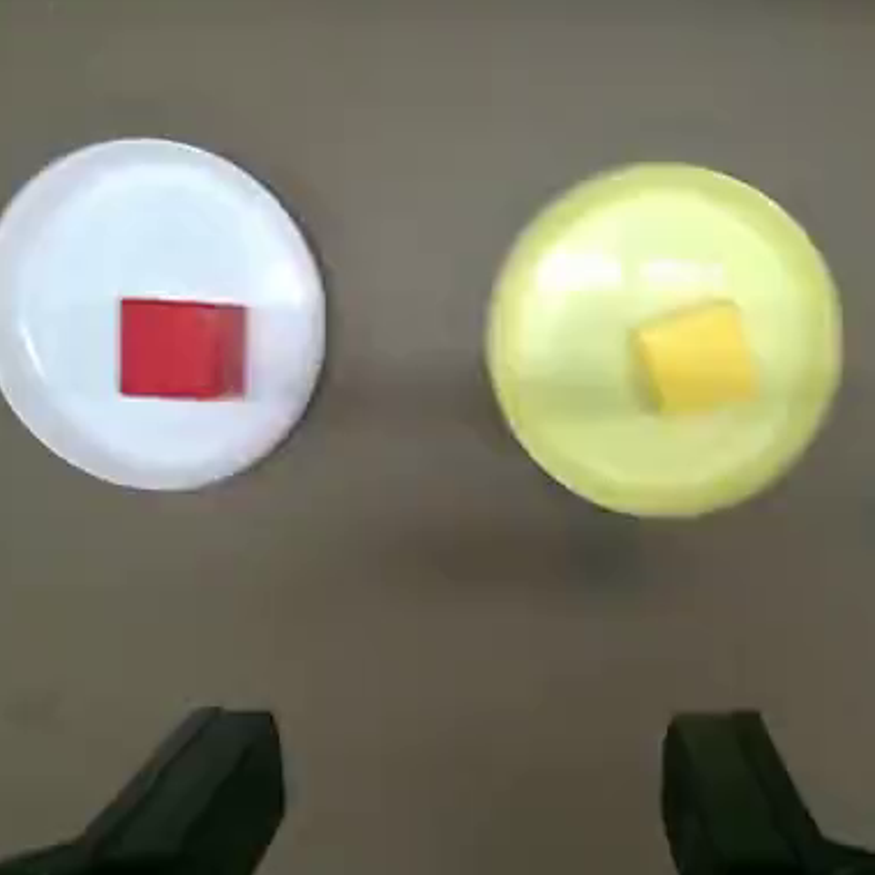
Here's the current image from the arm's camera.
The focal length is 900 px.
The red cube is roughly 2.3 inches across.
The red cube lies at roughly 17.1 inches from the camera.
